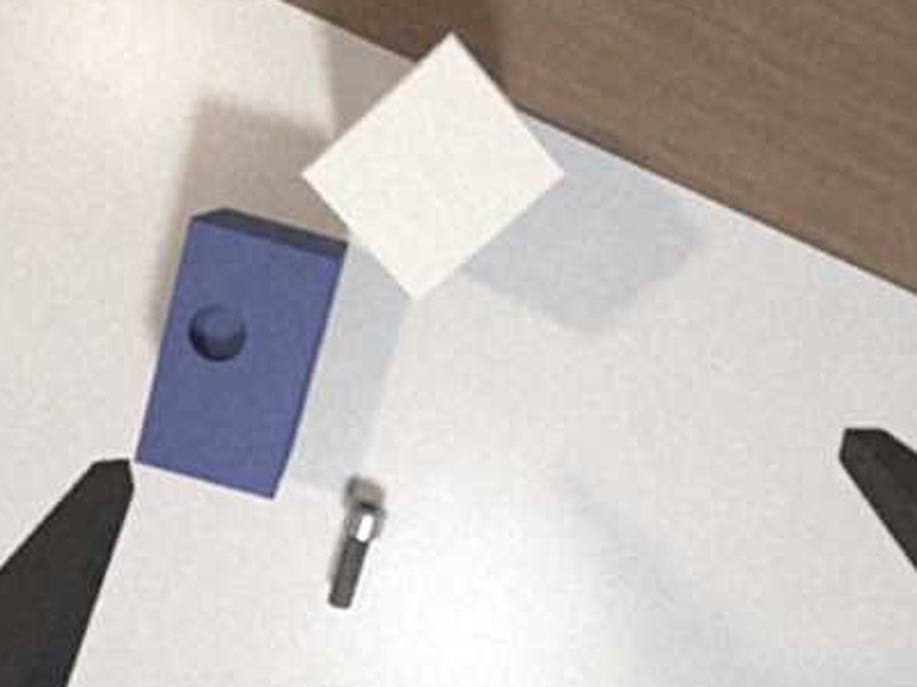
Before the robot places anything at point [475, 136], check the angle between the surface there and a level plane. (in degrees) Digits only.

0

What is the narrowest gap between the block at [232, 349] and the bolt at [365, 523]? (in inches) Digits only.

0.9

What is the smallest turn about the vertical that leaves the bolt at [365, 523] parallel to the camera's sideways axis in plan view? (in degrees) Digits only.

73

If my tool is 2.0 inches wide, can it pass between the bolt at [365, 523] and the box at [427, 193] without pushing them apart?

Yes.

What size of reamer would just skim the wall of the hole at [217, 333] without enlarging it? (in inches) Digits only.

0.6

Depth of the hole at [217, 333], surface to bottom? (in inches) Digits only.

0.3

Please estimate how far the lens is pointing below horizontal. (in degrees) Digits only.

78

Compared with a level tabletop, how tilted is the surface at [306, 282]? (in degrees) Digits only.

0

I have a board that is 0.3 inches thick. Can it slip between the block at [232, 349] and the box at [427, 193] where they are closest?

Yes.

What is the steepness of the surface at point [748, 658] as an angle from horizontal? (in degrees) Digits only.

0

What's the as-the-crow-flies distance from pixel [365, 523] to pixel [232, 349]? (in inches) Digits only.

2.7

